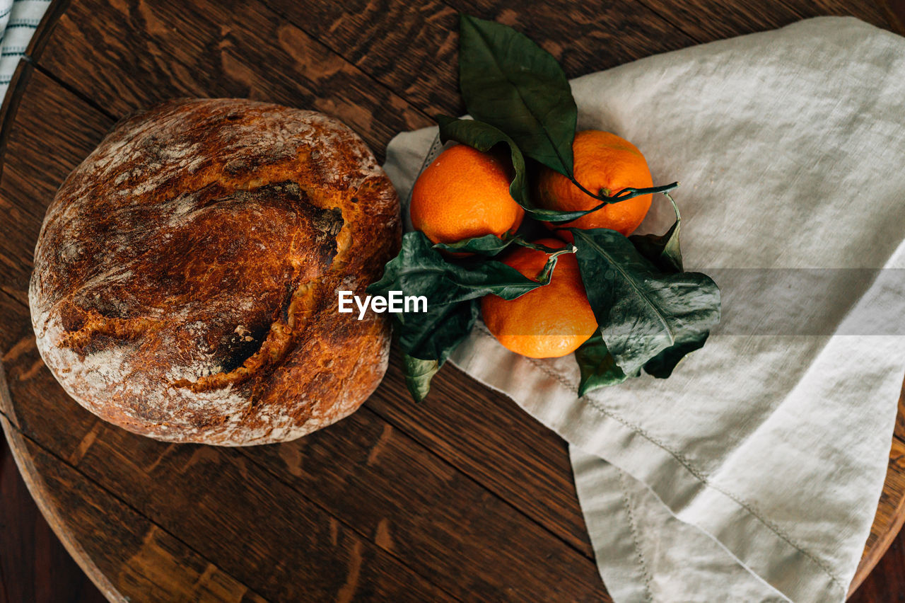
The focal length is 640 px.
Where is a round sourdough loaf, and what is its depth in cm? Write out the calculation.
Position in the image: (216, 272)
Endpoints: (45, 359), (390, 185)
Size in pixels = √((390 − 45)² + (359 − 185)²) = 386 px
Physical size ≈ 21.5 cm
Distance from the camera = focal length × physical size ÷ size in pixels = 640 × 21.5 ÷ 386 = 35.6 cm
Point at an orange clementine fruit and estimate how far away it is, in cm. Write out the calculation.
Position in the image: (599, 177)
Endpoints: (537, 199), (650, 170)
Size in pixels = √((650 − 537)² + (199 − 170)²) = 117 px
Physical size ≈ 6.6 cm
Distance from the camera = focal length × physical size ÷ size in pixels = 640 × 6.6 ÷ 117 = 36.1 cm
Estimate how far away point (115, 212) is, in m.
0.356
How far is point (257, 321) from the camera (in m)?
0.350
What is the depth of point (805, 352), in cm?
41.3
